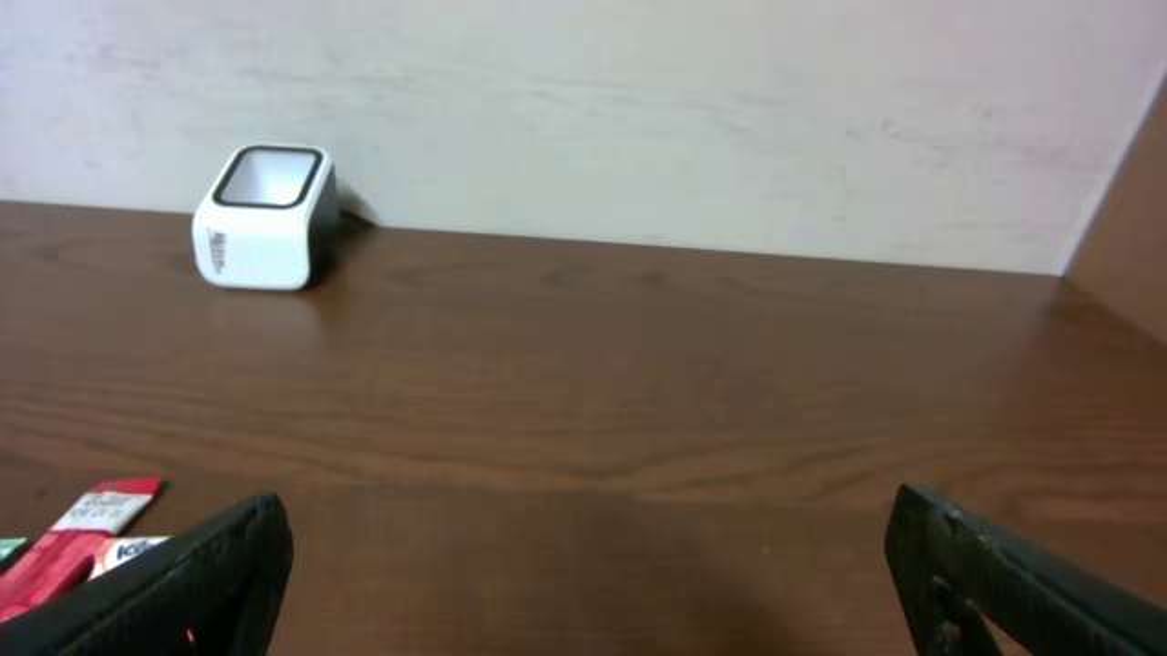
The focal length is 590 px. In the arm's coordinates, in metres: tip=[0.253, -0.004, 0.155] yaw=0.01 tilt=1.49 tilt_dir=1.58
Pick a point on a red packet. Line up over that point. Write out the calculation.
Red packet: pixel (50, 571)
Going straight down, the gripper lands: below the image
Gap right in the image ≈ -0.215 m
Gap up in the image ≈ 0.097 m
Image right, in the arm's axes = (cos(yaw), sin(yaw)) = (cos(0.01), sin(0.01)) = (1.000, 0.010)
Image up, in the arm's axes = (-sin(yaw), cos(yaw)) = (-0.010, 1.000)
Move = gap right × image right + gap up × image up = -0.215 × (1.000, 0.010) + 0.097 × (-0.010, 1.000) = (-0.216, 0.095) m
Goal = tip + move = (0.253, -0.004) + (-0.216, 0.095) = (0.037, 0.091) m
Length of the move = √((-0.216)² + 0.095²) = 0.236 m
Lined up already (within 0.02 m)? 0.236 ≥ 0.02, so no
